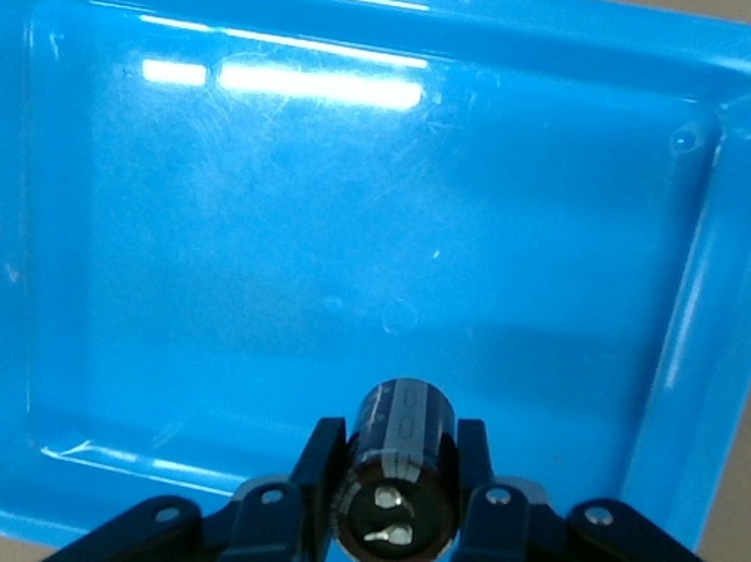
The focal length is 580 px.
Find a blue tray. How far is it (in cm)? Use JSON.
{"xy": [267, 183], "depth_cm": 24.1}
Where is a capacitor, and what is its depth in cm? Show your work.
Location: (395, 497)
Endpoints: (346, 475), (456, 475)
Size in pixels = 456 − 346 = 110 px
Actual size ≈ 2.6 cm
Distance = focal length × actual size ÷ size in pixels = 580 × 2.6 ÷ 110 = 13.7 cm
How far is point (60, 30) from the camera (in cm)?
23.3
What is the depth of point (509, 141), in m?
0.23
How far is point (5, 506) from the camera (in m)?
0.26
